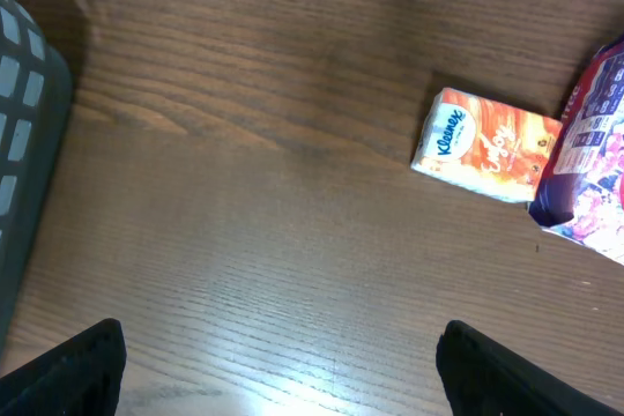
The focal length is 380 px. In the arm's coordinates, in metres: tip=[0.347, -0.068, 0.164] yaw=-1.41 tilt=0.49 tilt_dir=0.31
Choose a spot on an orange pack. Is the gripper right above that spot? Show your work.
Orange pack: pixel (488, 140)
Where the gripper would land: (296, 262)
Error right in the picture ≈ 0.118 m
Error up in the picture ≈ 0.080 m
Picture right, in the arm's axes = (cos(yaw), sin(yaw)) = (cos(-1.41), sin(-1.41)) = (0.160, -0.987)
Picture up, in the arm's axes = (-sin(yaw), cos(yaw)) = (0.987, 0.160)
Move = error right × picture right + error up × picture up = 0.118 × (0.160, -0.987) + 0.080 × (0.987, 0.160) = (0.098, -0.104) m
Target = tip + move = (0.347, -0.068) + (0.098, -0.104) = (0.445, -0.172) m
Distance to move = √(0.098² + (-0.104)²) = 0.143 m
Lined up (within 0.02 m)? 0.143 ≥ 0.02, so no
